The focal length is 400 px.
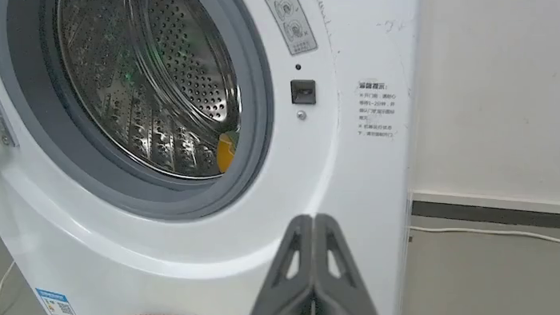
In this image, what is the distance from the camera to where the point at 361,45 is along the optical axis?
309 mm

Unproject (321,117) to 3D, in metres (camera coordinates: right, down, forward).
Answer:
(0.038, -0.036, 0.365)

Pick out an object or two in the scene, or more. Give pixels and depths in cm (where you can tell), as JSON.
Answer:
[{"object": "white cable", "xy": [554, 241]}, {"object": "black skirting strip", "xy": [514, 214], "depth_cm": 86.2}]

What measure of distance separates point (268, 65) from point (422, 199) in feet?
2.261

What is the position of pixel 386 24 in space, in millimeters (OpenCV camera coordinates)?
(79, -98, 296)

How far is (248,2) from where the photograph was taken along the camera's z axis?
0.346 meters

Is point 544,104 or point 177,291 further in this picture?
point 544,104

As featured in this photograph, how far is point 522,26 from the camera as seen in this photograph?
717 mm

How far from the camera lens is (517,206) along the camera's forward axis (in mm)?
851

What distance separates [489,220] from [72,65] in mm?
885

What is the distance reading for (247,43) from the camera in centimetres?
36.0

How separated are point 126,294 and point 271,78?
41.0cm

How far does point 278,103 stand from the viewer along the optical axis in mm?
377

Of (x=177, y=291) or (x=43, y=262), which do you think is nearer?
(x=177, y=291)

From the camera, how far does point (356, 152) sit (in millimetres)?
347

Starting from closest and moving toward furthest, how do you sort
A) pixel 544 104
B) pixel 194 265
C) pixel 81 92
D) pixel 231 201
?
pixel 231 201 → pixel 194 265 → pixel 81 92 → pixel 544 104

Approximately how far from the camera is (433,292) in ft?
2.428

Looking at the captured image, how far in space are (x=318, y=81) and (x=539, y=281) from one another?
0.684 metres
